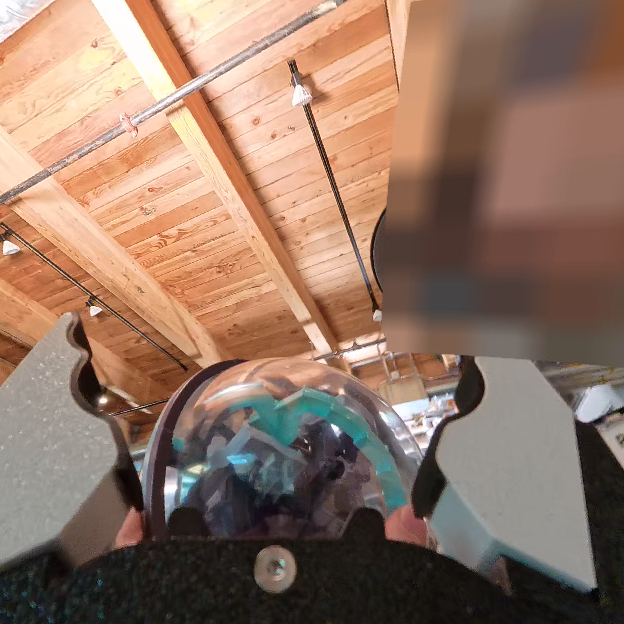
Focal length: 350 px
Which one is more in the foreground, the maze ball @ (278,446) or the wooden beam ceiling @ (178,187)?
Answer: maze ball
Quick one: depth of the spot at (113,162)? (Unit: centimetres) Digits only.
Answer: 236.0
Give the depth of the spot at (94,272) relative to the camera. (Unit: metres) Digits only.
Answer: 2.557
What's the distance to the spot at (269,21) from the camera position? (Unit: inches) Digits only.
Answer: 77.3
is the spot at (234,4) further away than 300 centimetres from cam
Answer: nope
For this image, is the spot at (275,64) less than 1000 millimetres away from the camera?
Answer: nope
